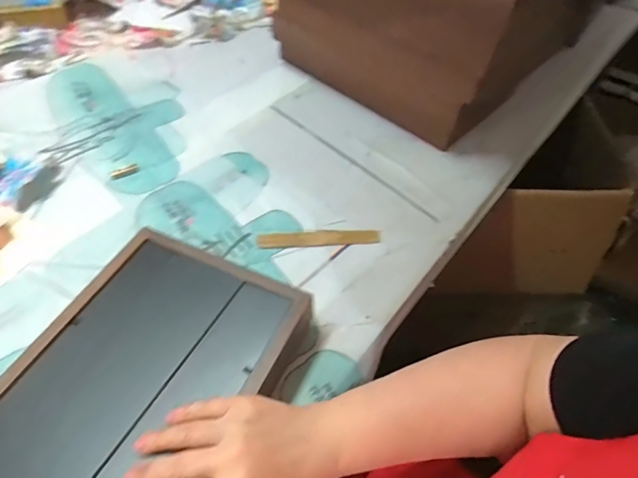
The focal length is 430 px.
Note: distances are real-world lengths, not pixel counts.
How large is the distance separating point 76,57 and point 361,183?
1.852 feet

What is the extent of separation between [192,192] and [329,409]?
1.122 ft

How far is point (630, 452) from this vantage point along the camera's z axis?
0.230 meters

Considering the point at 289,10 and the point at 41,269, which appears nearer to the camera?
the point at 41,269

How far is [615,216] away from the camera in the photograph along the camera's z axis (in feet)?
2.194

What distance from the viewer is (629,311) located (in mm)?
1227

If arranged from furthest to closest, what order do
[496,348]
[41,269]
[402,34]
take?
[402,34] > [41,269] > [496,348]

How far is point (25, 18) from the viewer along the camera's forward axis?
2.562 feet

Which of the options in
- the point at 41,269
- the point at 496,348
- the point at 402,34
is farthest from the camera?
the point at 402,34

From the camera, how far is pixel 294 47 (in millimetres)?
713

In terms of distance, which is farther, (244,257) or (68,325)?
(244,257)

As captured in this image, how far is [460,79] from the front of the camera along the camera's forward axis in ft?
1.787

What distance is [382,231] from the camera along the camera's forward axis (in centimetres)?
52.9

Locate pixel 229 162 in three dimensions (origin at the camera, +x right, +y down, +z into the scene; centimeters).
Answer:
(-12.3, -10.5, 58.8)

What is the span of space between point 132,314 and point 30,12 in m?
0.711

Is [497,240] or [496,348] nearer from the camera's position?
[496,348]

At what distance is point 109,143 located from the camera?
60.2 cm

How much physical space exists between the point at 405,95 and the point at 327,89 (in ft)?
0.489

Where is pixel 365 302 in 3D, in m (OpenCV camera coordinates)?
(0.051, 0.069, 0.467)

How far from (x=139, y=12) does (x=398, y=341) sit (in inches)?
36.84

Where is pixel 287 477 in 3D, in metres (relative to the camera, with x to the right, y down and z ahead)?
(-0.022, 0.164, 0.295)

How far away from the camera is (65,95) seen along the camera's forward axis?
65.5 centimetres

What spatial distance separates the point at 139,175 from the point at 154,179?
0.80 inches
